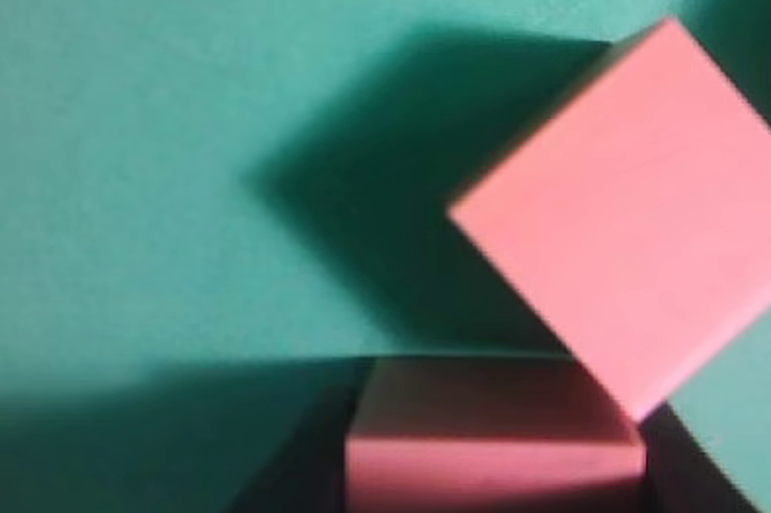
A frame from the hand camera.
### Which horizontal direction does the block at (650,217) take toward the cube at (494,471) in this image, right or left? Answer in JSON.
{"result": "left"}

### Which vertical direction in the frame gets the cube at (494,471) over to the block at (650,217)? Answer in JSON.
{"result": "up"}

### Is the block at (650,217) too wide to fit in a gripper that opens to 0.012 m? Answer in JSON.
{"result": true}

